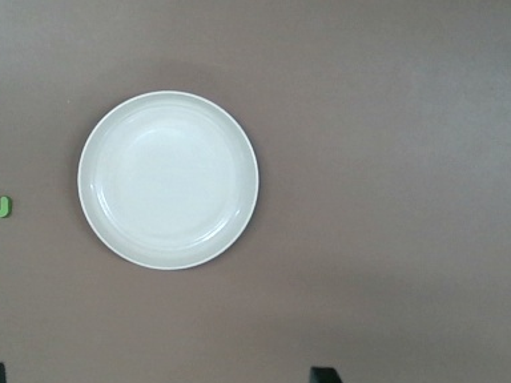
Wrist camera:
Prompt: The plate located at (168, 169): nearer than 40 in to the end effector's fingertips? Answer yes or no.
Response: yes

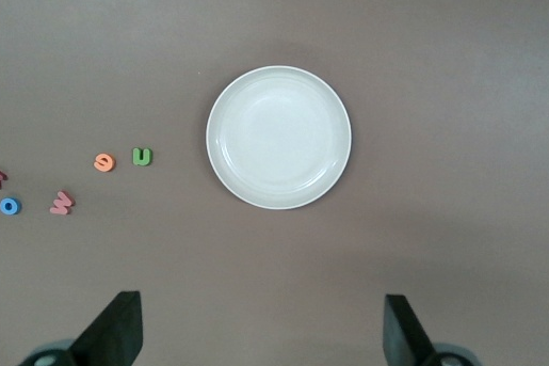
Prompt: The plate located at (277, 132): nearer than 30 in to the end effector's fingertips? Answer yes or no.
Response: yes

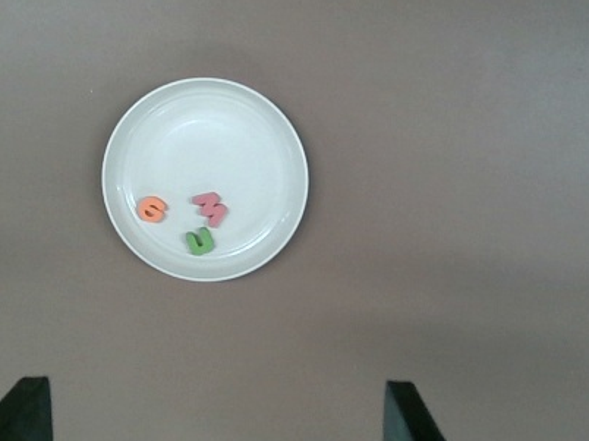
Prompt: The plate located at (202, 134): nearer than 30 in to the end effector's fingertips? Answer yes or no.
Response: yes

